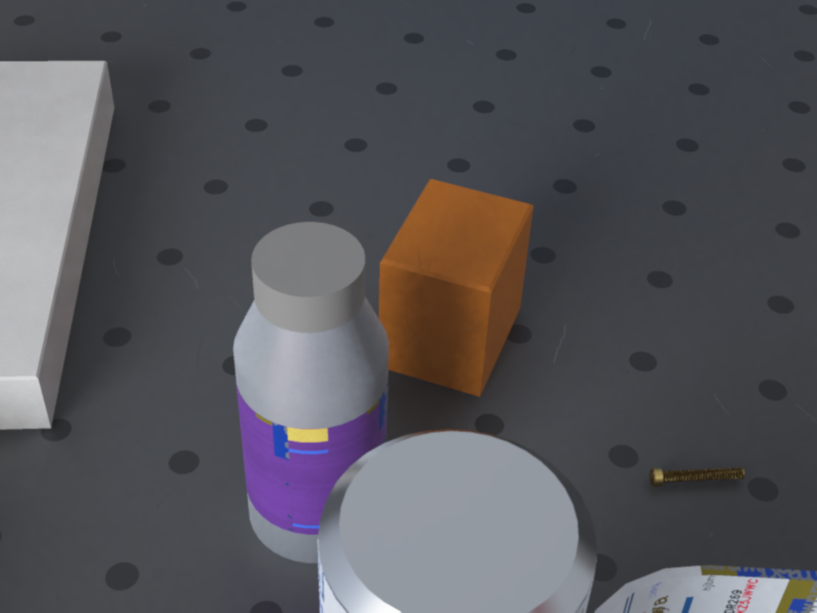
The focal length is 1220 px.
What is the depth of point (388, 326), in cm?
42.6
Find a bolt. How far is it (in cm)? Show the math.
Pixel: (693, 475)
Opposite edges: (649, 477), (743, 476)
Size in pixels = √((743 - 649)² + (477 - 476)²) = 94 px
Physical size ≈ 3.2 cm
Distance from the camera = focal length × physical size / size in pixels = 1220 × 3.2 / 94 = 41.5 cm
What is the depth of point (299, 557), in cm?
38.0
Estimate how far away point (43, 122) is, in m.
0.50
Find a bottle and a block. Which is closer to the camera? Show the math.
Bottle: at (306, 380), depth ≈ 32.8 cm
Block: at (454, 285), depth ≈ 40.2 cm
Comparison: 32.8 < 40.2
Closer to the camera: bottle
